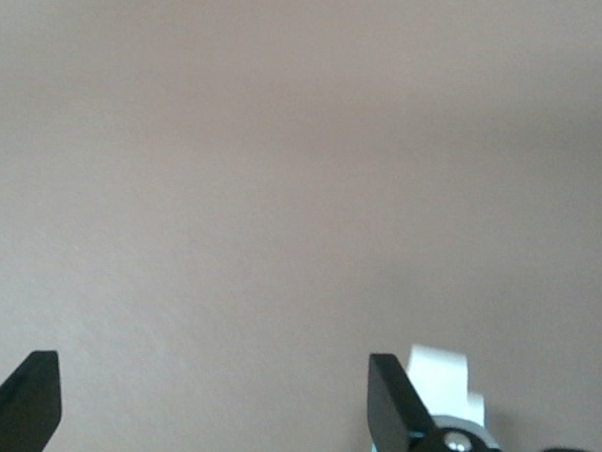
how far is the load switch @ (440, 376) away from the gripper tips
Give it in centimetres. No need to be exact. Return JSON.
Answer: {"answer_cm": 13}
